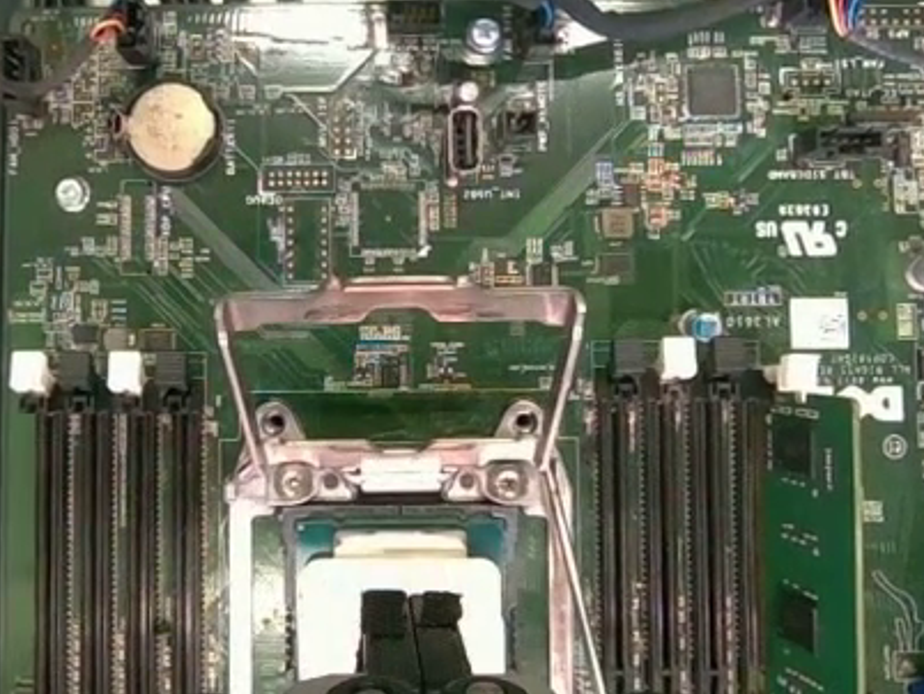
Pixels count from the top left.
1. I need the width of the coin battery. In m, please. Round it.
~0.02 m
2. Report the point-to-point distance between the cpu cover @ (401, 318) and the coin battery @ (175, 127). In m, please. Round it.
~0.07 m
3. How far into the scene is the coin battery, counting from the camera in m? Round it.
~0.20 m
